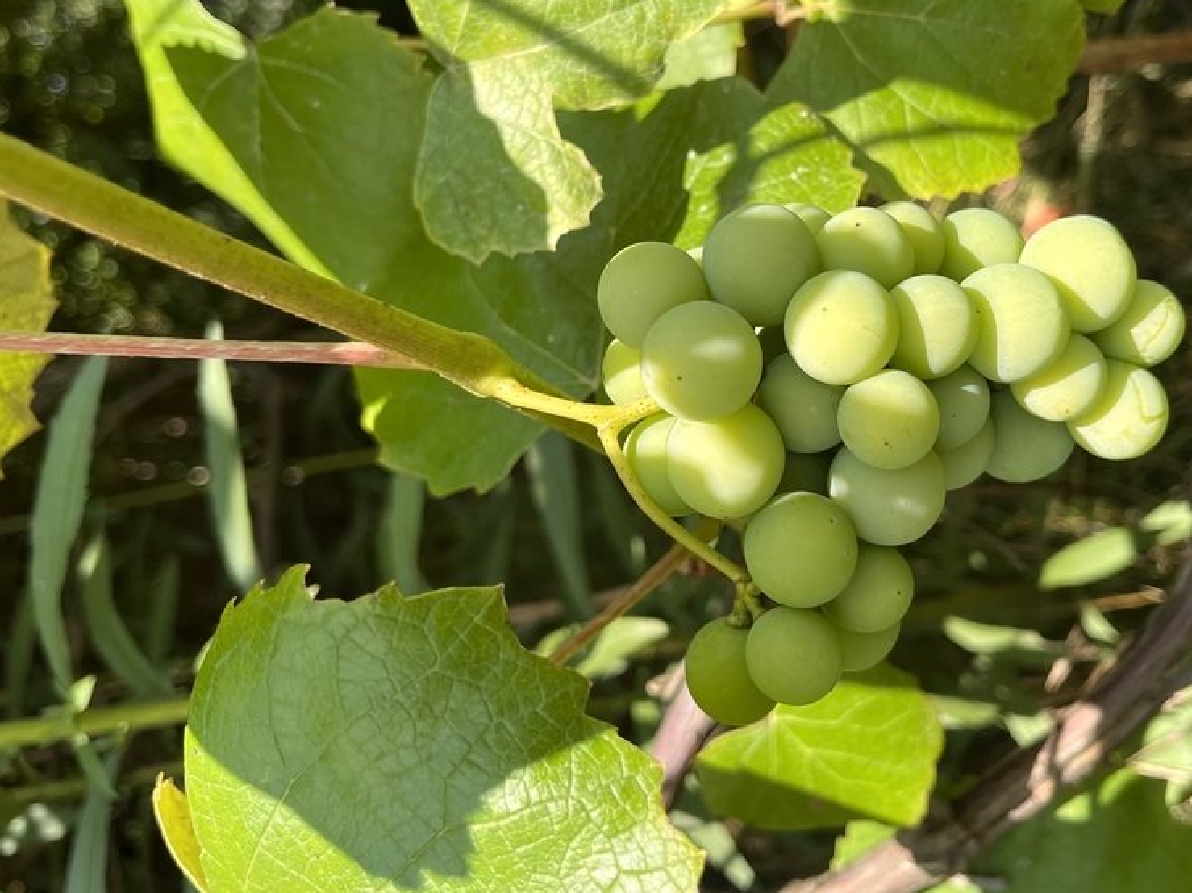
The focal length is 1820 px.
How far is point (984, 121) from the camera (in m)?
0.30
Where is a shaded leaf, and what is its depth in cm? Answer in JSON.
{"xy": [934, 13], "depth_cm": 30.1}
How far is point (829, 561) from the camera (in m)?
0.22
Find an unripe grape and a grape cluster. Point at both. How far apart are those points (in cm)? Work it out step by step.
Unripe grape: at (1084, 268), depth ≈ 23.0 cm
Grape cluster: at (865, 402), depth ≈ 22.0 cm
Difference across the image ≈ 3.3 cm
Depth difference = 23.0 - 22.0 = 1.0 cm
Total distance = sqrt(difference across the image^2 + depth difference^2) = sqrt(3.3^2 + 1.0^2) = 3.4 cm
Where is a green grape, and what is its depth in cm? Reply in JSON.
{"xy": [700, 361], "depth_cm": 21.6}
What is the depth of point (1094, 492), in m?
0.42
